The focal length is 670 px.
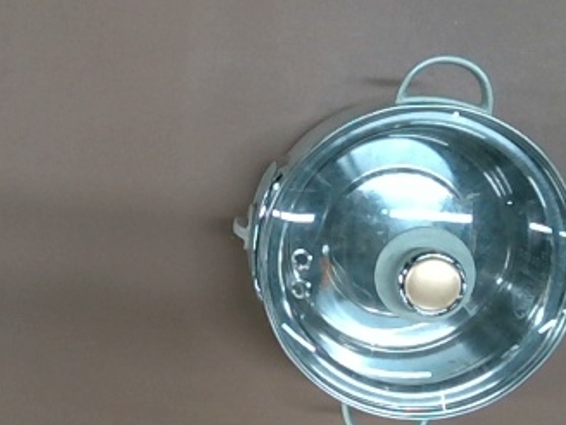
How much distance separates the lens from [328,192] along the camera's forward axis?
583 mm

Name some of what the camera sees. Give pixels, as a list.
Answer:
- glass lid [425, 266]

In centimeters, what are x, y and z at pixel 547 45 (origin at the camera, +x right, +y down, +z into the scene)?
(23.4, -14.8, 60.7)

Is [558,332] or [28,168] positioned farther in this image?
[28,168]

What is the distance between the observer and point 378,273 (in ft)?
1.56

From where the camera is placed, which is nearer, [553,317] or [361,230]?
[553,317]

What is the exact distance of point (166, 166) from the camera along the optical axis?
62.6cm

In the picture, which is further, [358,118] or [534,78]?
[534,78]

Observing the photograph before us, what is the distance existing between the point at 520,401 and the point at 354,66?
356mm

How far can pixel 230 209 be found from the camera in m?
0.63

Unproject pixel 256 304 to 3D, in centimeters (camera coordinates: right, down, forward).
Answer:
(-2.6, 8.9, 64.3)

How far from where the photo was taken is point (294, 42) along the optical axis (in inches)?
24.01

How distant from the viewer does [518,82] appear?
2.005ft

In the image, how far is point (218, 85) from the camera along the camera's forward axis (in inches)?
24.25

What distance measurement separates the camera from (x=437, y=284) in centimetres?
45.1

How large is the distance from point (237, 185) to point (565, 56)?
0.32 meters

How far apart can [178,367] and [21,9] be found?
1.214ft

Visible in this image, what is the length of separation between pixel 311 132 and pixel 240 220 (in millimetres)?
98
